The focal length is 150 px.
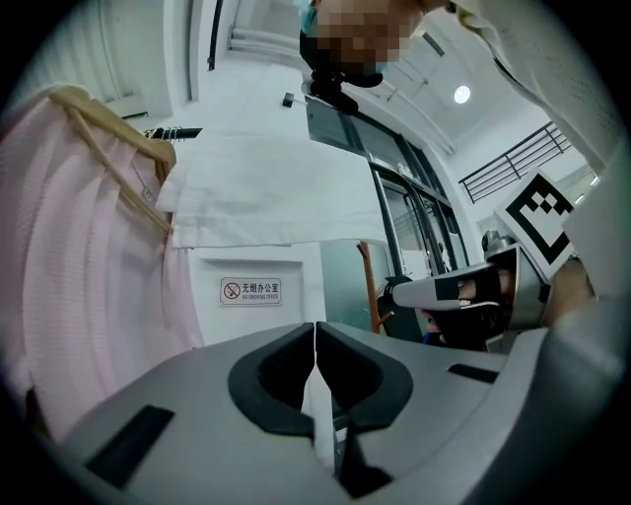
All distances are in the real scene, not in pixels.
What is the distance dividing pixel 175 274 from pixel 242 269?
30.9cm

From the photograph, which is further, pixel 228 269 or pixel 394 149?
pixel 394 149

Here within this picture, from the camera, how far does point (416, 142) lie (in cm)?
295.4

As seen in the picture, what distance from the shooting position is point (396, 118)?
245.5 cm

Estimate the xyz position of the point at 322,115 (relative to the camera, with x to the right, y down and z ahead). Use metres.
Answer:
(0.145, -2.142, 1.952)

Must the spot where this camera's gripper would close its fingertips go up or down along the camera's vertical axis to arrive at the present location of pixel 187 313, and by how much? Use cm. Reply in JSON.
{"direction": "down", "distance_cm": 11.3}

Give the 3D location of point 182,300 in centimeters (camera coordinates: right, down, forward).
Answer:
(-32.1, 12.8, 28.6)

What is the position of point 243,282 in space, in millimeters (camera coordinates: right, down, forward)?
(-289, 141, 568)

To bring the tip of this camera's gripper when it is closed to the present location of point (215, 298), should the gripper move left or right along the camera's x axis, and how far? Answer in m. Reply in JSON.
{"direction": "left", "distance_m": 0.397}

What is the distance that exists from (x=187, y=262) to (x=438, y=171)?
4.622 m

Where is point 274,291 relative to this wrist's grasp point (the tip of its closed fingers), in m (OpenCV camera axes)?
(-0.173, 0.129, 0.493)

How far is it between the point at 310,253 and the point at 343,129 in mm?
2432

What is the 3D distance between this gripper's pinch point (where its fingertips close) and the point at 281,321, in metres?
0.551

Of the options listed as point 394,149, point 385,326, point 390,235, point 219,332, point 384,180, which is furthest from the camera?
point 394,149

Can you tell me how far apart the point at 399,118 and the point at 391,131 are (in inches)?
14.05

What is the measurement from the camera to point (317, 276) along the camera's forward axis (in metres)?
0.666

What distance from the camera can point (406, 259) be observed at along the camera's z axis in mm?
1437

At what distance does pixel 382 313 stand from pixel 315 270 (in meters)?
0.579

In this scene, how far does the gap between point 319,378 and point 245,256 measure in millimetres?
632

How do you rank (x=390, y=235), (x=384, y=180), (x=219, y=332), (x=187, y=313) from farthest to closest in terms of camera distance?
1. (x=384, y=180)
2. (x=390, y=235)
3. (x=219, y=332)
4. (x=187, y=313)

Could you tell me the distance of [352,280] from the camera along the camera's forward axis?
1.160 m

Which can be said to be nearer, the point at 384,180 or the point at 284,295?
the point at 284,295

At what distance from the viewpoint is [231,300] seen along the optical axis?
1.755 ft

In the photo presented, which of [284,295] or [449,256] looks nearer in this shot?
[284,295]

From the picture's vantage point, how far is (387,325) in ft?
2.771

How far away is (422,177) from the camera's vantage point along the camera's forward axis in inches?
100.80

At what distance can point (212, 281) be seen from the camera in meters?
0.524
